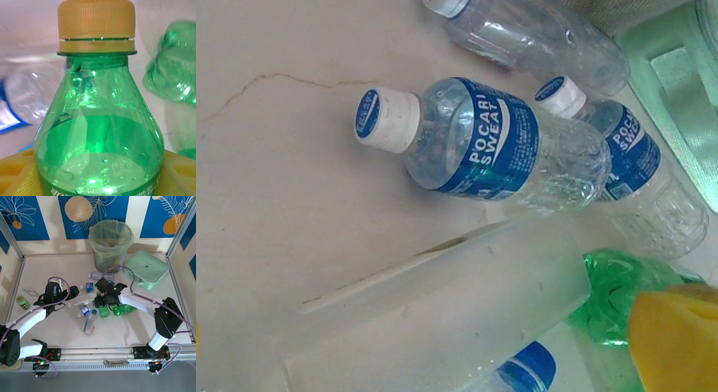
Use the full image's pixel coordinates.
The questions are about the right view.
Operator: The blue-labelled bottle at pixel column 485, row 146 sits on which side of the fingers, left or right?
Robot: Right
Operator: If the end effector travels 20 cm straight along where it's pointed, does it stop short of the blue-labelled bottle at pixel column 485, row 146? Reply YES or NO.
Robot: NO
